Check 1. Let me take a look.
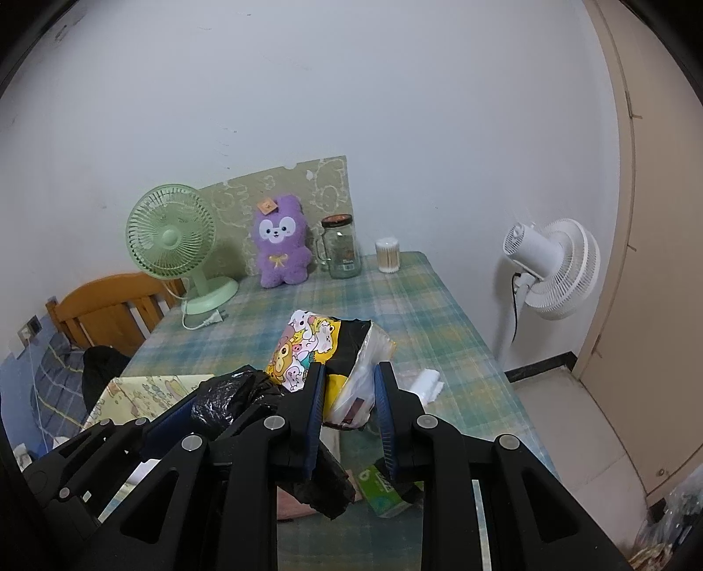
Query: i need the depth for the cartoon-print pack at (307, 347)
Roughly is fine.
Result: 14 centimeters
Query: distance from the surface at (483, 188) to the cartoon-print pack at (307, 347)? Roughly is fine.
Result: 73 centimeters
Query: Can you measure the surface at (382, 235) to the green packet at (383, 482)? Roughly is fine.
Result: 61 centimeters
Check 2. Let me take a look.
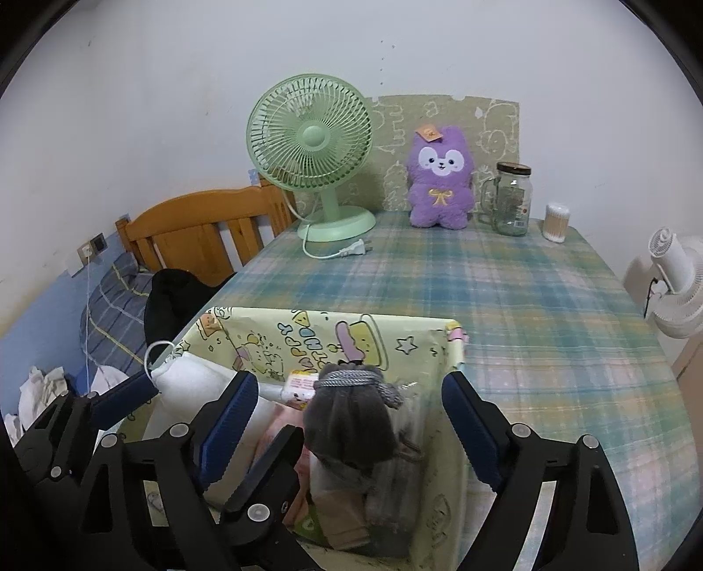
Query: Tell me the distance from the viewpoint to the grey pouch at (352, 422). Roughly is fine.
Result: 12 centimeters
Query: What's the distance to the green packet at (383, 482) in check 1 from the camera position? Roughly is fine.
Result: 21 centimeters
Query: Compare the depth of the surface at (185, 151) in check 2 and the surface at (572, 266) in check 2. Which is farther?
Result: The surface at (185, 151) in check 2
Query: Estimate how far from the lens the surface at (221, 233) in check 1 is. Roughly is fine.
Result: 68 centimeters
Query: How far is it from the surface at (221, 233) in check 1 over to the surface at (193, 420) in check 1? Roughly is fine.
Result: 68 centimeters
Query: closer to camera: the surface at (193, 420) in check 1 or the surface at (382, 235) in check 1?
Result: The surface at (193, 420) in check 1
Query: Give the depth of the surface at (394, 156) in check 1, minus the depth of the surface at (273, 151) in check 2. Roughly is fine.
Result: 22 centimeters
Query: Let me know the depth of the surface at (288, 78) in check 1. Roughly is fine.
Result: 48 centimeters
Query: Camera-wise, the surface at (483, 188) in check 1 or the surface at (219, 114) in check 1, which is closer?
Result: The surface at (219, 114) in check 1
